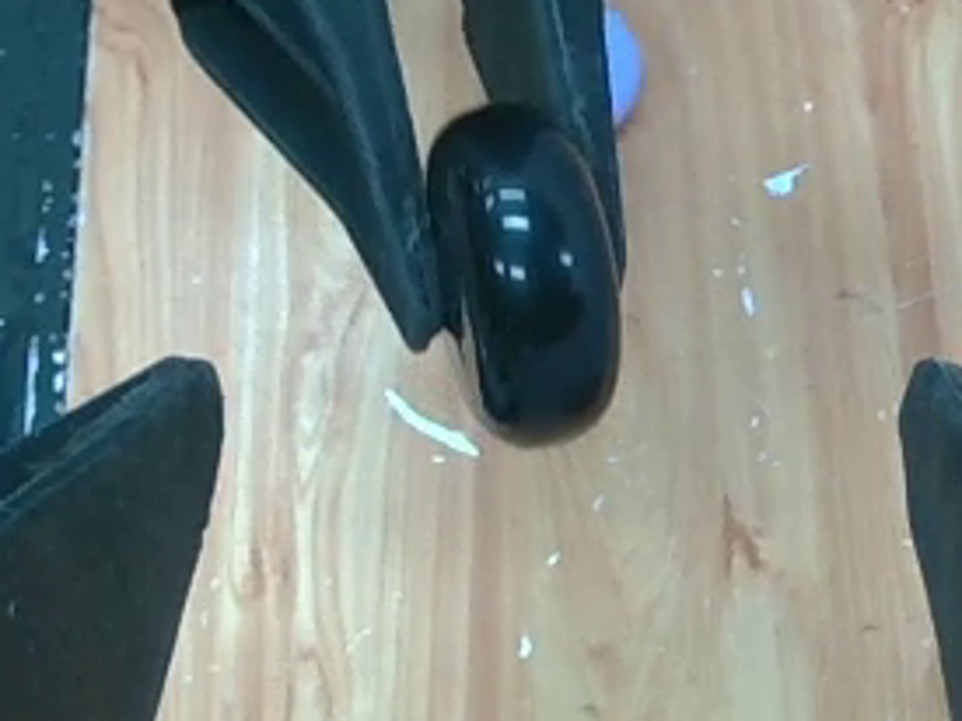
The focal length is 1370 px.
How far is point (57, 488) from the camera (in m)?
0.108
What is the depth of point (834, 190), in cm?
44.7
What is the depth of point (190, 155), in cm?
43.7
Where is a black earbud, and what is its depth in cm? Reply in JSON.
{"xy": [529, 264], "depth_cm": 17.5}
